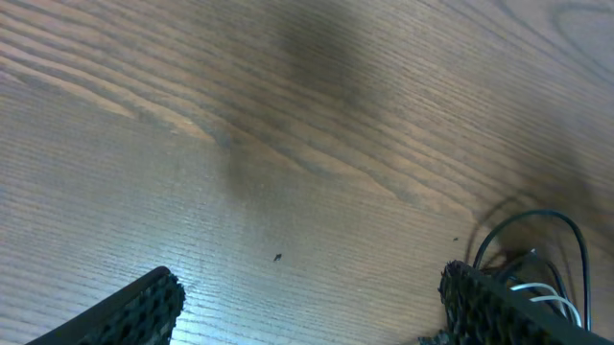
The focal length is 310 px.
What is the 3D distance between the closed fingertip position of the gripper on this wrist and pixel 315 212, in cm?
16.2

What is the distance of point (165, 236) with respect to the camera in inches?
9.01

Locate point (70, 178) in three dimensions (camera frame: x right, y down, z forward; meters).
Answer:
(-0.168, 0.004, 0.218)

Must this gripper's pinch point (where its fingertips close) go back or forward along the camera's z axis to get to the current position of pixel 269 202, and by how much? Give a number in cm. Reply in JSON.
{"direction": "forward", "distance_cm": 15.3}

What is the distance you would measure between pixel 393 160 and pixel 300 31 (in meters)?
0.139

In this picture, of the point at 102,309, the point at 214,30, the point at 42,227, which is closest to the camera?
the point at 102,309

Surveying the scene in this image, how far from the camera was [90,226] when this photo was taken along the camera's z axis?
218 millimetres

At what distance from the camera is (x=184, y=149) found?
0.237 m

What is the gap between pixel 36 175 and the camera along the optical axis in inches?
8.38

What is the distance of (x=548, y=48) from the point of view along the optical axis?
1.083 feet

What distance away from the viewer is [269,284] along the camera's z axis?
243 millimetres

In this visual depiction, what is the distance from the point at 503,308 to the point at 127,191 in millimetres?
236

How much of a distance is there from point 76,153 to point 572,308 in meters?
0.437

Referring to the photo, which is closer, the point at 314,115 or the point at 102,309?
the point at 102,309

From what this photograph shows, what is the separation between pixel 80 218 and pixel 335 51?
23.7cm

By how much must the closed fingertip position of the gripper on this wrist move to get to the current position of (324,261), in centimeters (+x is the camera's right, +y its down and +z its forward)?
(1.4, 3.9, 16.0)

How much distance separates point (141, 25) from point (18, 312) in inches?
8.58

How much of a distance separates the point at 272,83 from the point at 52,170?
0.171 m

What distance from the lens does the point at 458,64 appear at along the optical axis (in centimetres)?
30.1

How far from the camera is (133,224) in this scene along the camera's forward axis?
225 millimetres

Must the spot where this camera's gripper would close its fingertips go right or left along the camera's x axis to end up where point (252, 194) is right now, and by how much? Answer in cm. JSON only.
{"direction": "left", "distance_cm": 4.4}

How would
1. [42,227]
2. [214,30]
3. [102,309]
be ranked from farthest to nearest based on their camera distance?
1. [214,30]
2. [42,227]
3. [102,309]

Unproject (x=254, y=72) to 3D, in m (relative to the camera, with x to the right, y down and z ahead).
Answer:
(-0.045, -0.082, 0.254)

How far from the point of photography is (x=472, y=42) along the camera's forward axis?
12.12 inches

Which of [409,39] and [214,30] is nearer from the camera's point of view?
[214,30]

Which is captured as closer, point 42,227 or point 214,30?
point 42,227

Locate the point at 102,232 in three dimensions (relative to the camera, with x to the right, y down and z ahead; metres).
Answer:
(-0.147, 0.042, 0.219)
